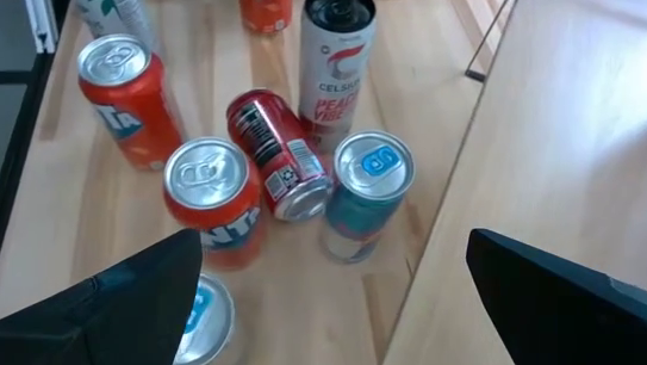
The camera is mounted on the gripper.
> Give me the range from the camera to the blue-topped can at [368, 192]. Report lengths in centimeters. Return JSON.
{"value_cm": 24.1}
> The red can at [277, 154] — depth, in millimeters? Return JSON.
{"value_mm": 325}
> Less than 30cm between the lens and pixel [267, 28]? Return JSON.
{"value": false}
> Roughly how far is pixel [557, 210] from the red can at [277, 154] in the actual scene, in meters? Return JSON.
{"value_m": 0.204}
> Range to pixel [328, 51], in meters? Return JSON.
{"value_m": 0.290}
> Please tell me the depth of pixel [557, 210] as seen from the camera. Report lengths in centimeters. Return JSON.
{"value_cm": 22.9}
